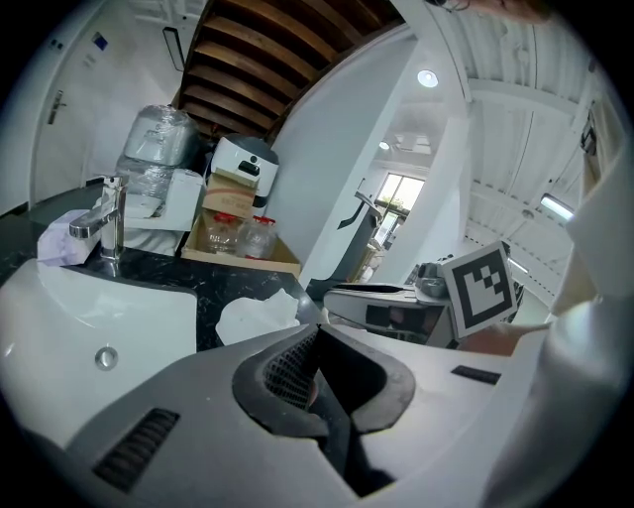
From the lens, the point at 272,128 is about 1622 millimeters away.
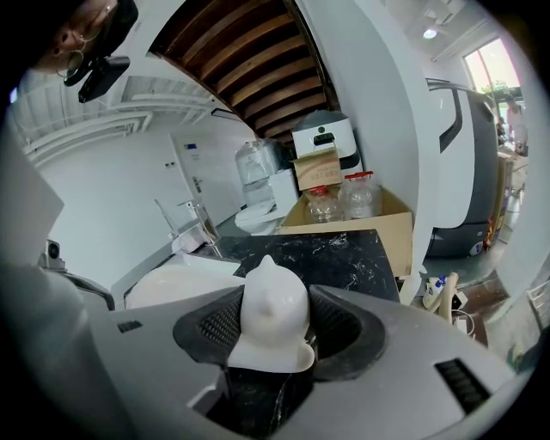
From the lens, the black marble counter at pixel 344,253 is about 226 millimeters away.
